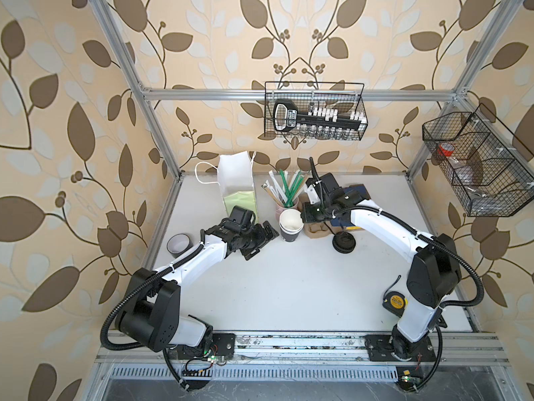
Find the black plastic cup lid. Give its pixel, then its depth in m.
(343, 242), 0.963 m
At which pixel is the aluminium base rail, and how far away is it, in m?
(464, 358), 0.741 m
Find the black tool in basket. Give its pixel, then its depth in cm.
(286, 118), 86.1 cm
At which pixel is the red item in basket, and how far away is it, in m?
(445, 149), 0.890 m
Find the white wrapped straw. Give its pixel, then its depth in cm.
(279, 188), 98.0 cm
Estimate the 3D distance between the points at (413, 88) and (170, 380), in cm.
126.1
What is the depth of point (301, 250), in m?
0.970
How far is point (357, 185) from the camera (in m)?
1.126
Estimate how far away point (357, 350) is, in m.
0.762
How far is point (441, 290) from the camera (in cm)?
47.9
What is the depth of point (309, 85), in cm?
91.9
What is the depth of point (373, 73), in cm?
88.5
